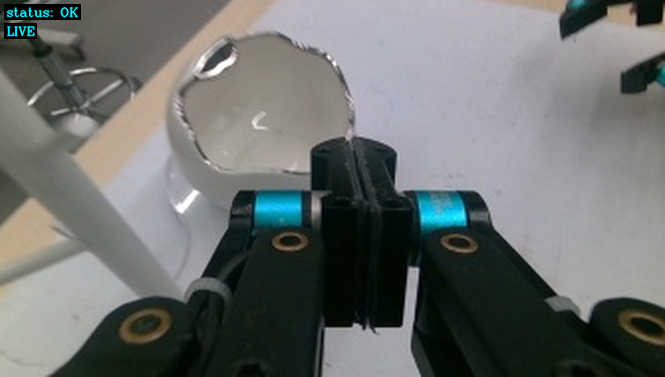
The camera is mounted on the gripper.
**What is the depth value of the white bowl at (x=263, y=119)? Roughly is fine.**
It's about 353 mm away.

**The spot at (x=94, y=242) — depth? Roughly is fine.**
Somewhere near 174 mm.

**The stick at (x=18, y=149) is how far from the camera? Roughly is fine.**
Looks like 132 mm.

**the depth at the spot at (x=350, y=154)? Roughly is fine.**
That's 114 mm.

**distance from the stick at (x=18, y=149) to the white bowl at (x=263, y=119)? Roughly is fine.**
229 mm or so.

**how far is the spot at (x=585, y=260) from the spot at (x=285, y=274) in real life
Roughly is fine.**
I'd say 315 mm.

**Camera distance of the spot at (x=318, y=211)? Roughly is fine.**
89 mm.

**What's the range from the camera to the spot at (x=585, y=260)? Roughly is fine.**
The camera is 317 mm from the spot at (x=585, y=260).

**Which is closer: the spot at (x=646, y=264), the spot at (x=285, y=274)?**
Should be the spot at (x=285, y=274).

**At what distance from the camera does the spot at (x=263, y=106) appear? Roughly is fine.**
Approximately 351 mm.

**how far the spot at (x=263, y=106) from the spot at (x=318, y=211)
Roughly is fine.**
About 278 mm, straight-line.

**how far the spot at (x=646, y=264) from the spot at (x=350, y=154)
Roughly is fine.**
approx 300 mm

